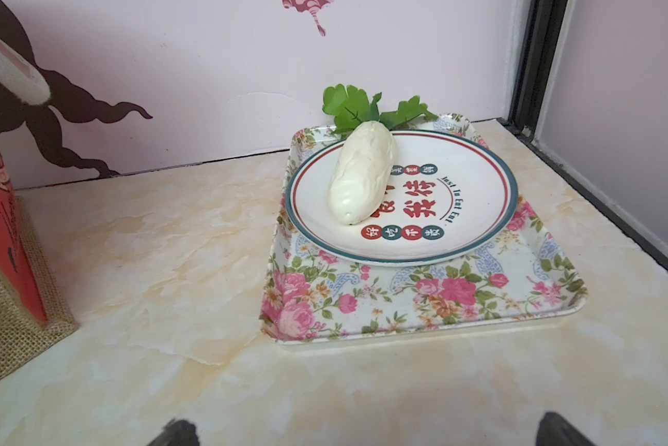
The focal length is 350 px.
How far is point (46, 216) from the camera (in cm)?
36.3
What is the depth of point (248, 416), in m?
0.20
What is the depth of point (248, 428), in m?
0.20
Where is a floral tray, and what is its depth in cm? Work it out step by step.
Position in the image: (329, 298)
Opposite edges: (267, 271), (574, 268)
Size in the image = sqrt((574 - 267)**2 + (271 - 268)**2) = 307 px
True size ~ 22.2 cm
Depth = focal length * true size / size in the image = 350 * 22.2 / 307 = 25.3 cm
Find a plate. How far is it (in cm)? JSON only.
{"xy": [449, 201], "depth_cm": 31.9}
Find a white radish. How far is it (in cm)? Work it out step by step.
Position in the image: (367, 155)
Opposite edges: (337, 165), (387, 181)
Size in the image = sqrt((387 - 337)**2 + (181 - 165)**2) = 52 px
True size ~ 4.5 cm
Depth = focal length * true size / size in the image = 350 * 4.5 / 52 = 30.3 cm
